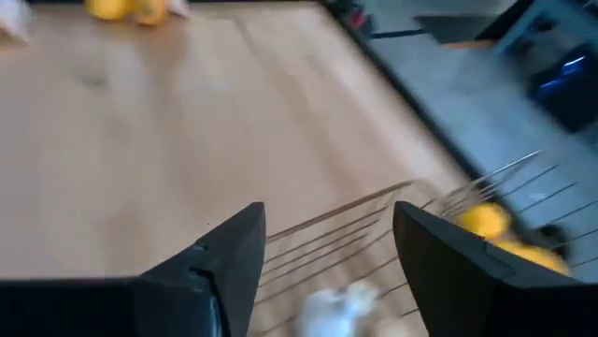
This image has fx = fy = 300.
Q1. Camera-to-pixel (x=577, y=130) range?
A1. 235.2 centimeters

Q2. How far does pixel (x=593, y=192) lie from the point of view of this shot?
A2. 201.2 centimeters

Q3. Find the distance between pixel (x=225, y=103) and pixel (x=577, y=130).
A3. 298.2 centimeters

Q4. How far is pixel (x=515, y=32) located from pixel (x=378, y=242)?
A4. 313.3 centimeters

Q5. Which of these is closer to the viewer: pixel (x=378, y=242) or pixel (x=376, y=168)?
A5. Pixel (x=378, y=242)

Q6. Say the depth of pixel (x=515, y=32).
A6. 262.6 centimeters

